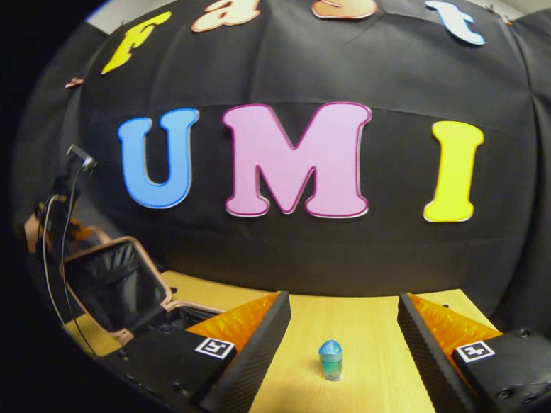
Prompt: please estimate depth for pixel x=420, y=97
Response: 41.1 centimeters

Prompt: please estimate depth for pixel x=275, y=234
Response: 59.3 centimeters

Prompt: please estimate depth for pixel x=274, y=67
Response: 48.3 centimeters

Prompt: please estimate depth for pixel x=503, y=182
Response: 38.9 centimeters

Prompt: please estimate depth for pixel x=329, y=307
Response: 59.9 centimeters

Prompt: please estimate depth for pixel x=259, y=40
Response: 48.0 centimeters

